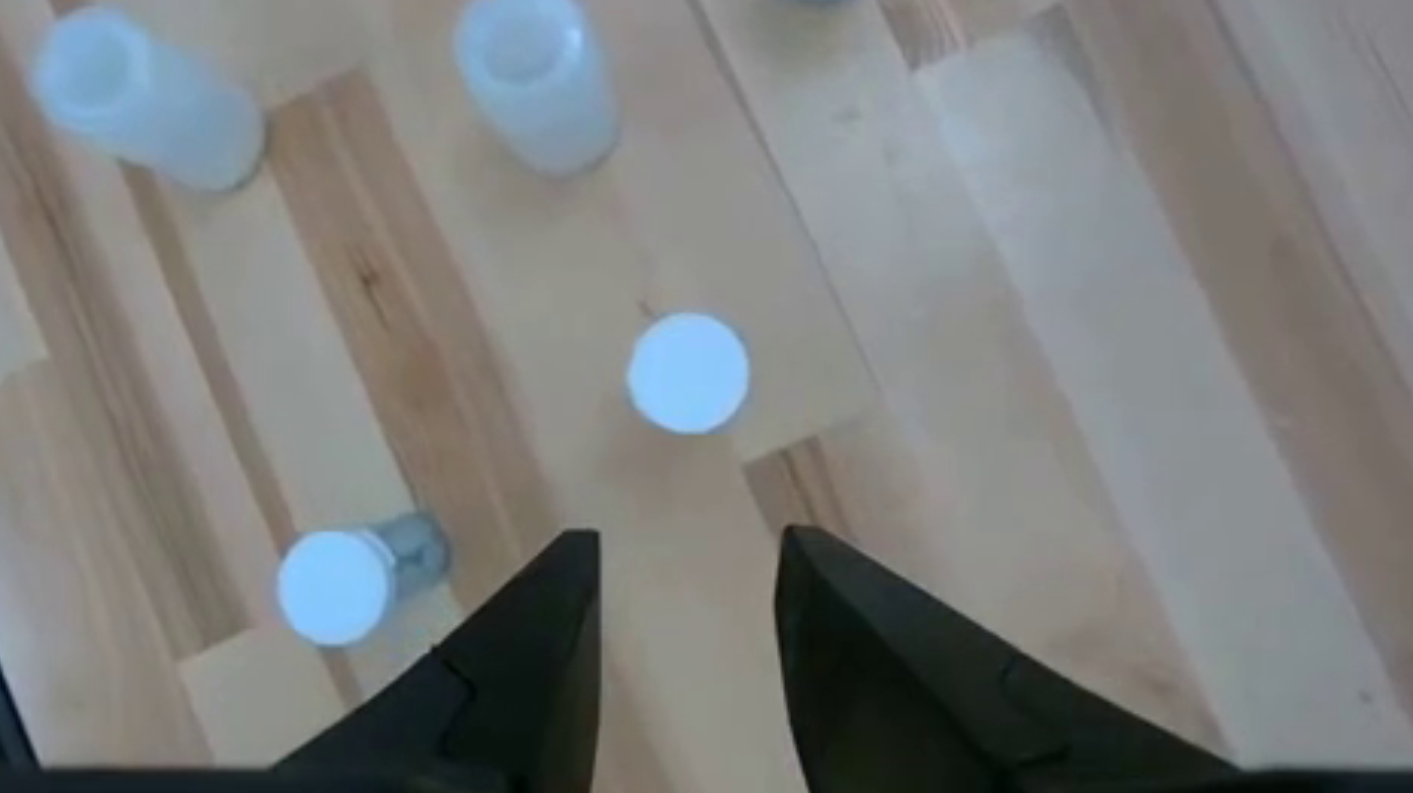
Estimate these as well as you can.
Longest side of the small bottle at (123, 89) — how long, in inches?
2.5 in
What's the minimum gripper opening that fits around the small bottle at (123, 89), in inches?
1.2 in
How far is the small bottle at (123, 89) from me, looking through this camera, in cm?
23.6 cm
